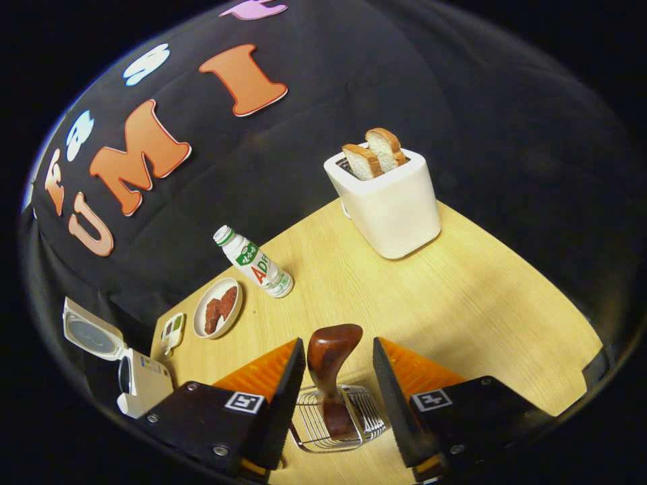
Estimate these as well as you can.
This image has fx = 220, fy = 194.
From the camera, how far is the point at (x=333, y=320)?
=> approximately 32.7 centimeters
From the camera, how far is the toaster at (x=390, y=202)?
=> approximately 26.0 centimeters
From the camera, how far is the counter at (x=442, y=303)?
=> approximately 25.4 centimeters
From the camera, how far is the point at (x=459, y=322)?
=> approximately 22.0 centimeters
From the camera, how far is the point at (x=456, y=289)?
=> approximately 25.6 centimeters
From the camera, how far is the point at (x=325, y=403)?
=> approximately 12.7 centimeters
